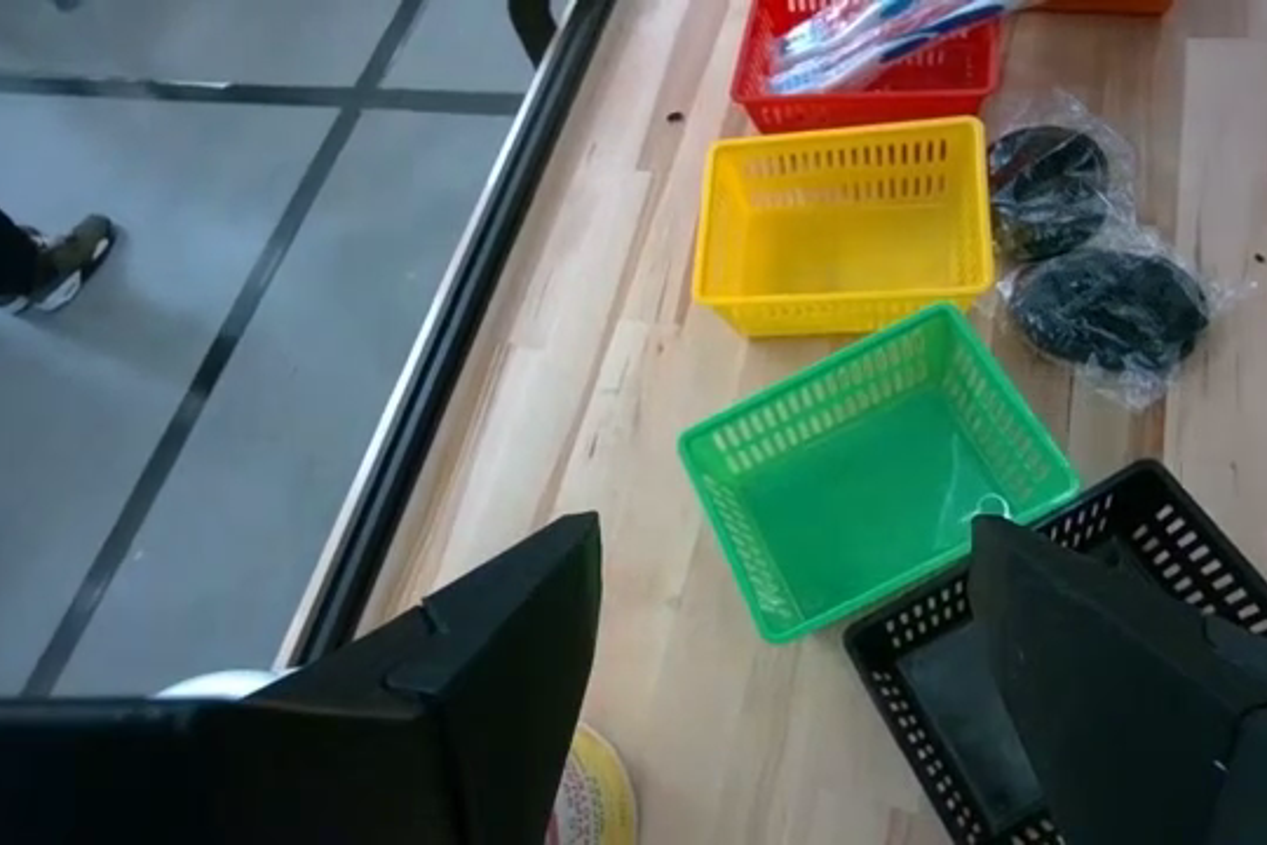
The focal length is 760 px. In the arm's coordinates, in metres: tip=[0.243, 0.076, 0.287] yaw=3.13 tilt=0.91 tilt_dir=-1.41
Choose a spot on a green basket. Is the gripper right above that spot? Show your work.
Green basket: pixel (866, 468)
Where the gripper would land: (875, 785)
Offset right in the picture ≈ 0.011 m
Offset up in the picture ≈ 0.151 m
Picture right, in the arm's axes = (cos(yaw), sin(yaw)) = (cos(3.13), sin(3.13)) = (-1.000, 0.012)
Picture up, in the arm's axes = (-sin(yaw), cos(yaw)) = (-0.012, -1.000)
Move = offset right × picture right + offset up × picture up = 0.011 × (-1.000, 0.012) + 0.151 × (-0.012, -1.000) = (-0.013, -0.151) m
Goal = tip + move = (0.243, 0.076) + (-0.013, -0.151) = (0.230, -0.075) m
Distance to move = √((-0.013)² + (-0.151)²) = 0.152 m
Lined up (within 0.02 m)? 0.152 ≥ 0.02, so no
